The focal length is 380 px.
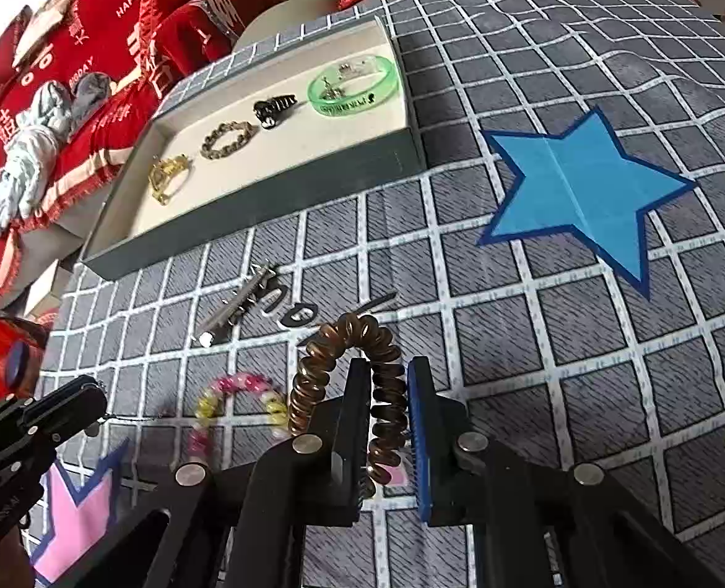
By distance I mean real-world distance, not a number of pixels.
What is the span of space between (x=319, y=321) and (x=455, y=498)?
0.13 m

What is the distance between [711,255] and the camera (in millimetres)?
127

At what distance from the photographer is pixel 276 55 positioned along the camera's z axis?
0.32 metres

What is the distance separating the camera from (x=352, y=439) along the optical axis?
0.08 m

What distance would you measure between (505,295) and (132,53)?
1714mm

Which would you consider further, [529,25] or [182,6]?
[182,6]

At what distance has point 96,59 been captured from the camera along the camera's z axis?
3.650ft

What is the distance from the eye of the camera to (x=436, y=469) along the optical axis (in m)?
0.07

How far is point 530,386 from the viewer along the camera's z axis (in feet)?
0.46

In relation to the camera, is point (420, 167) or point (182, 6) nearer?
point (420, 167)

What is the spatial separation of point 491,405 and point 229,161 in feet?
0.89

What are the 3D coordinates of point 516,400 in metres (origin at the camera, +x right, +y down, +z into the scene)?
(0.061, 0.043, 0.140)

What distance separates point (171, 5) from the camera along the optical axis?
0.79 metres

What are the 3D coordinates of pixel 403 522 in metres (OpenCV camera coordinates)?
(0.015, 0.092, 0.132)

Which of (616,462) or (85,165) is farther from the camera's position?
(85,165)

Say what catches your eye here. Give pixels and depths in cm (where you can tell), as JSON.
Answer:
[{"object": "brown coil tie", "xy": [344, 342]}, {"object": "blue star", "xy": [574, 187], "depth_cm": 17.4}]

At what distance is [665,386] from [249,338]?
0.20 metres

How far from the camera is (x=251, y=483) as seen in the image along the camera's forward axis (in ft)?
0.22
